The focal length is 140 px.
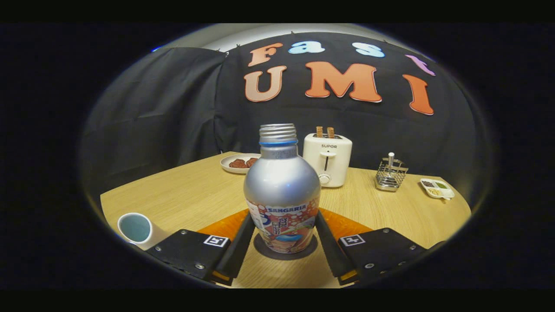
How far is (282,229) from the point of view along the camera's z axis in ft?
0.353

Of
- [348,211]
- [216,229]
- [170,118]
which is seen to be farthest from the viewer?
[170,118]

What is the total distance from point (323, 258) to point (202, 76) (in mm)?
1115

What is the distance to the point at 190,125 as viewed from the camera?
2.320 feet

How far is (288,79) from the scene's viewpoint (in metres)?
0.657

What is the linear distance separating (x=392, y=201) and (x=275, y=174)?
0.352 meters

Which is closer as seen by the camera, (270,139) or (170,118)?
(270,139)

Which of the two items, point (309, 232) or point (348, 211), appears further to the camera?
point (348, 211)

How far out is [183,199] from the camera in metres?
0.282

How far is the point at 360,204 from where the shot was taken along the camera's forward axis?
0.282 m

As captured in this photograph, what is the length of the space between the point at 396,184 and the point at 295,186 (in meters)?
0.409

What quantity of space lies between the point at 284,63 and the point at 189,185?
2.672ft

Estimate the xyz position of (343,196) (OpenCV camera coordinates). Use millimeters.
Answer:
(157, 102, 329)

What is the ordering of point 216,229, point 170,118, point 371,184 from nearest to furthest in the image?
point 216,229, point 371,184, point 170,118

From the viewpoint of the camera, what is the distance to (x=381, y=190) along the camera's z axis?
0.333 m

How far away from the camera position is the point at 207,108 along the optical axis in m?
0.770

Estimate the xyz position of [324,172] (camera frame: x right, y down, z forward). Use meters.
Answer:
(0.114, 0.033, 0.364)

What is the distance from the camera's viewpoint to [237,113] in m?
0.891

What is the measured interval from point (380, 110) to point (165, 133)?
1122 mm

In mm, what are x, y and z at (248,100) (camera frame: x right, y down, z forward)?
(-215, -456, 822)

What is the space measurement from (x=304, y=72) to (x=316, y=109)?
0.813ft

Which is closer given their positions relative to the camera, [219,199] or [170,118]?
[219,199]

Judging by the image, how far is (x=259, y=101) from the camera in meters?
0.794
